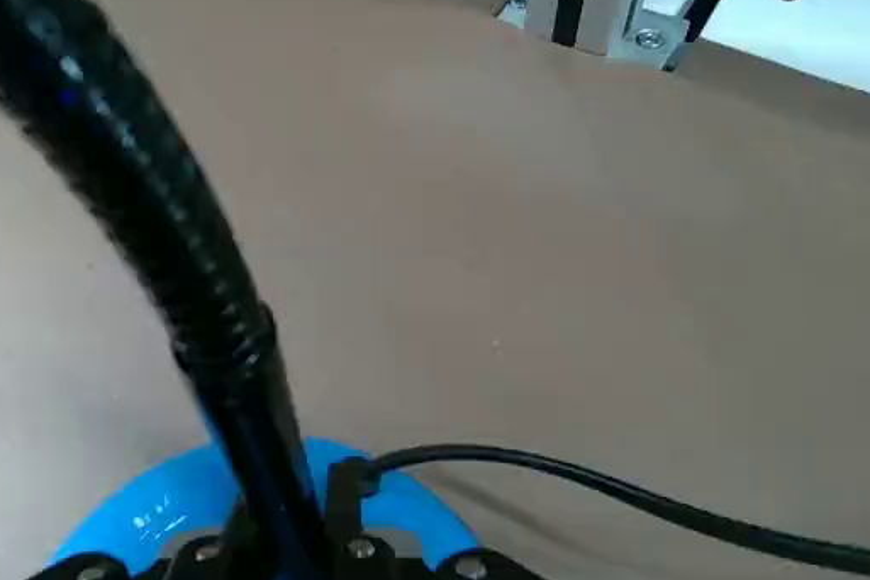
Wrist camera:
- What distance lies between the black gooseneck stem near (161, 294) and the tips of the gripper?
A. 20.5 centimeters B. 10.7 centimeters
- B. 10.7 centimeters
